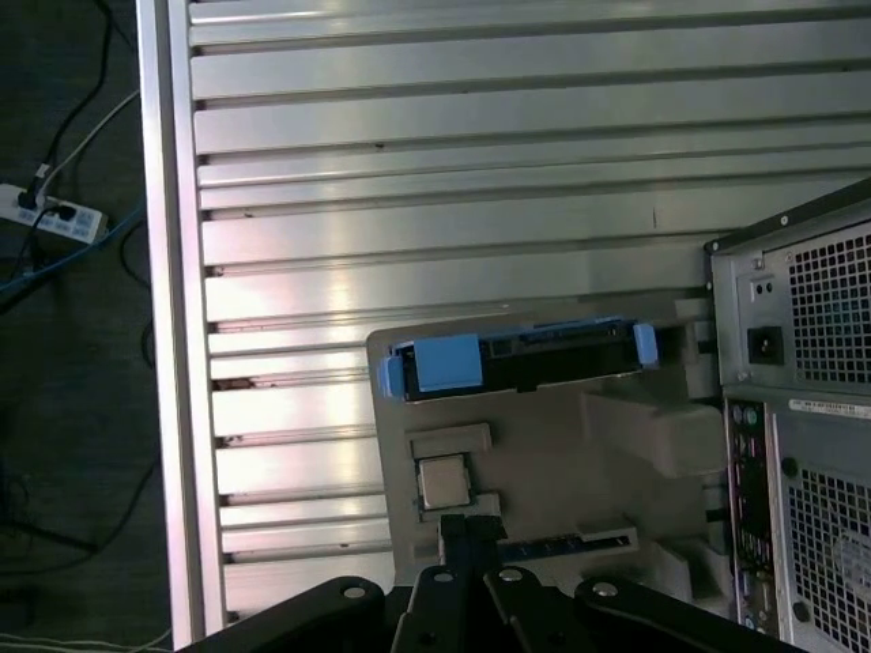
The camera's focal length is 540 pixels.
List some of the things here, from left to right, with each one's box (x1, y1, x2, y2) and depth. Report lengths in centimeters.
1. white power strip: [0, 184, 106, 244], 118.3 cm
2. black cable: [19, 0, 113, 208], 117.7 cm
3. black cable: [140, 320, 155, 370], 119.5 cm
4. silver computer case: [708, 181, 871, 653], 31.8 cm

